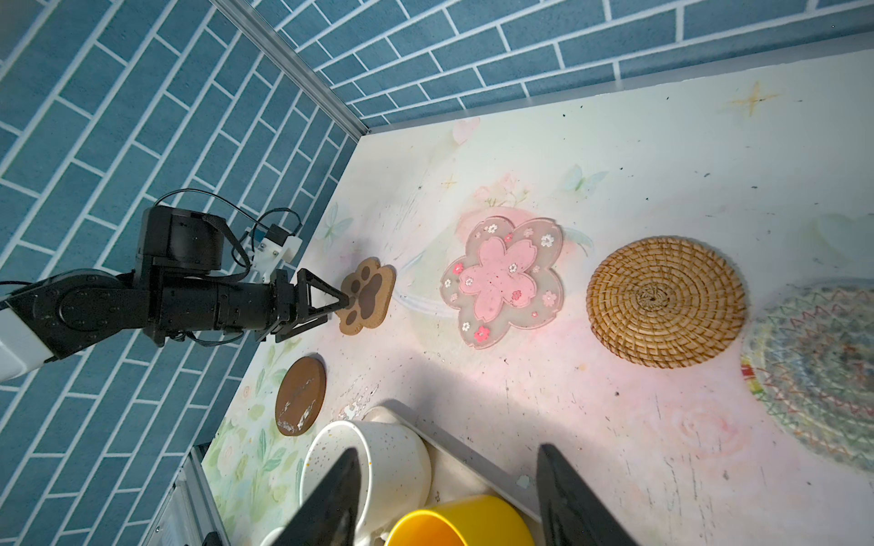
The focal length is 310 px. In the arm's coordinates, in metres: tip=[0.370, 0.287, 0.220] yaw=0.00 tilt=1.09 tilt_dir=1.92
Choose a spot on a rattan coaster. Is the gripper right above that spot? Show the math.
Rattan coaster: at (664, 300)
Spot straight below the gripper: (585, 466)
Error right in the image ≈ 0.087 m
Error up in the image ≈ 0.112 m
Image right, in the arm's axes = (cos(yaw), sin(yaw)) = (cos(0.00), sin(0.00)) = (1.000, 0.000)
Image up, in the arm's axes = (-sin(yaw), cos(yaw)) = (0.000, 1.000)
Move = error right × image right + error up × image up = 0.087 × (1.000, 0.000) + 0.112 × (0.000, 1.000) = (0.087, 0.112) m
Target = tip + move = (0.370, 0.287) + (0.087, 0.112) = (0.457, 0.399) m
Distance to move = √(0.087² + 0.112²) = 0.142 m
Lined up (within 0.02 m)? 0.142 ≥ 0.02, so no
